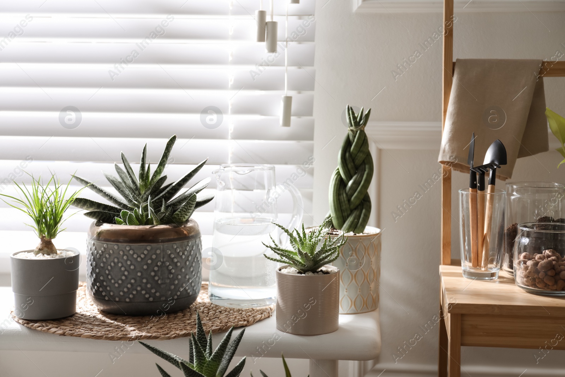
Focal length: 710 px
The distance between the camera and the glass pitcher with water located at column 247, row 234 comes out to 1064 millimetres.
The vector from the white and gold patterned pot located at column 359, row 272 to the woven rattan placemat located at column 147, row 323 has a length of 321 millimetres.
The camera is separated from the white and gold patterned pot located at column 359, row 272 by 1069 millimetres.
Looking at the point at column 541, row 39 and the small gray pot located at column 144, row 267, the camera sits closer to the small gray pot located at column 144, row 267.
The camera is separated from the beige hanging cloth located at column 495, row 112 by 1053 millimetres.
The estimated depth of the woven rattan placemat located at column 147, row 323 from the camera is 1008 millimetres.
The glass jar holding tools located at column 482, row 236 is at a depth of 1005 millimetres.
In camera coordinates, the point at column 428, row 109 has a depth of 1201 millimetres.
